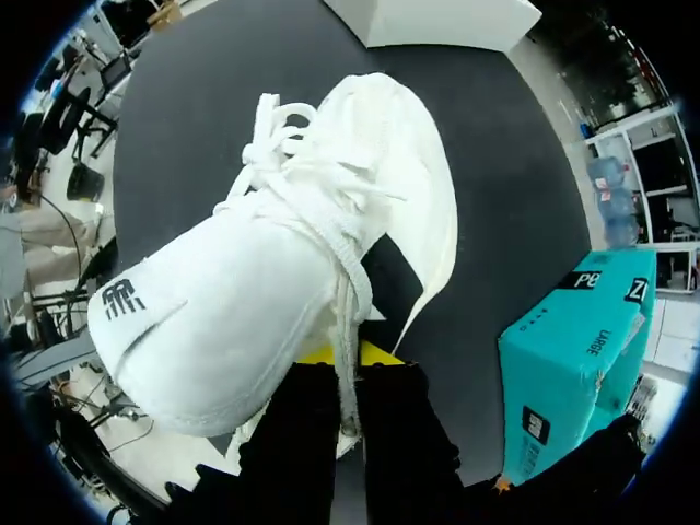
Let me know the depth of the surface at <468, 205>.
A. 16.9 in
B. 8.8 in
B.
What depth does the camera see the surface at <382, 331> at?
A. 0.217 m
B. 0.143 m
A.
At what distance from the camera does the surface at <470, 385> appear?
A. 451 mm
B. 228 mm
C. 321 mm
B.
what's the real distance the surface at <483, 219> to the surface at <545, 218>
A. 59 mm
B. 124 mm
B.
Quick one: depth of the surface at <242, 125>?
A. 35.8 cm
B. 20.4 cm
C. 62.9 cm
B.
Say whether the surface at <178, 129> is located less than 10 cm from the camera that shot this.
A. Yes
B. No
B.
